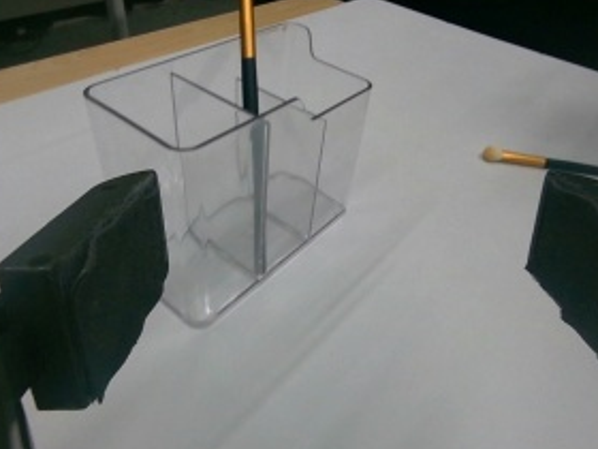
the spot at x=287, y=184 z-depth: 22cm
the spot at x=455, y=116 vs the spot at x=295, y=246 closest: the spot at x=295, y=246
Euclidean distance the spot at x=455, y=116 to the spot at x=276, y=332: 28cm
